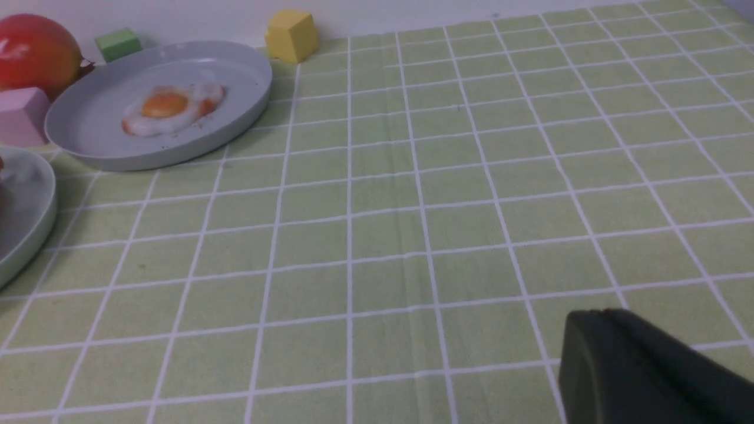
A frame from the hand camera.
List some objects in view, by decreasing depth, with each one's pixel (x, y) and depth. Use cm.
1. green block: [113, 46], 49.9 cm
2. yellow block: [291, 36], 49.2 cm
3. gray plate: [84, 121], 45.7 cm
4. fried egg: [165, 109], 44.8 cm
5. red apple: [36, 50], 44.8 cm
6. pink block: [23, 112], 42.6 cm
7. gray plate: [28, 204], 37.9 cm

